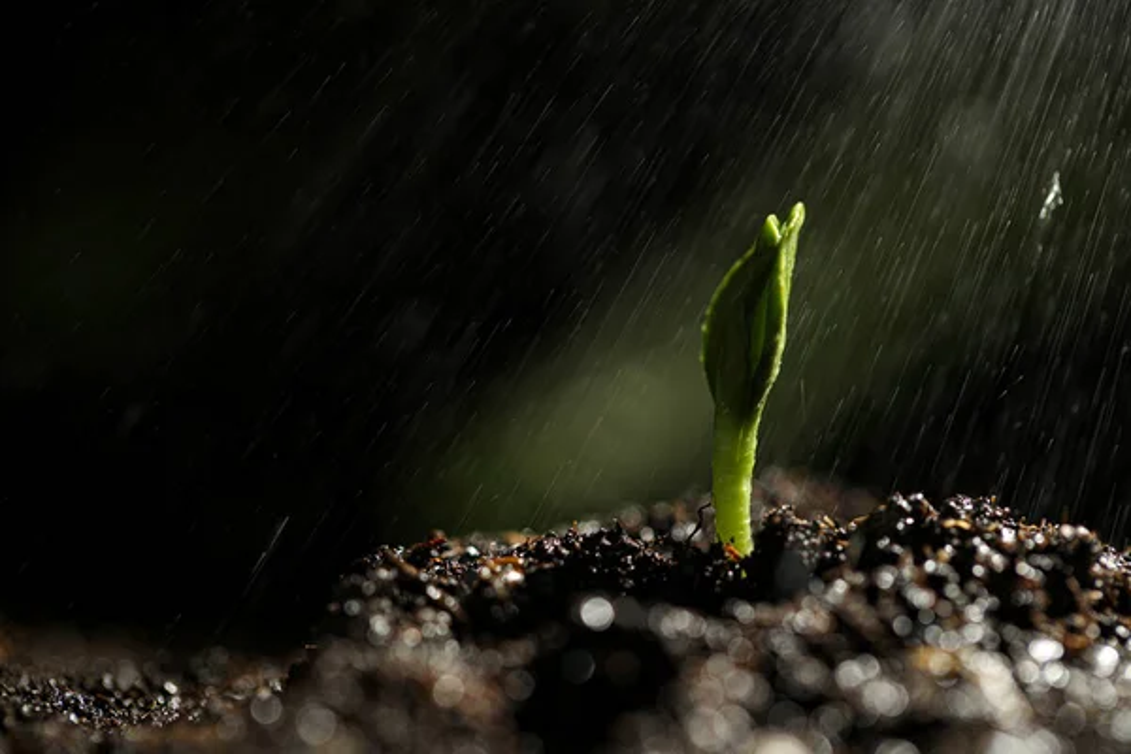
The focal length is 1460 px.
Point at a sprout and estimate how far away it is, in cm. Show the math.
Position in the image: (747, 362)
Edges: (724, 543), (770, 215)
Size in pixels = sqrt((770 - 724)**2 + (543 - 215)**2) = 331 px
Actual size ~ 4.0 cm
Distance = focal length * actual size / size in pixels = 1460 * 4.0 / 331 = 17.6 cm
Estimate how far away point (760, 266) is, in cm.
17.3
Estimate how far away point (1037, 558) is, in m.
0.16
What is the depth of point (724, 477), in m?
0.19
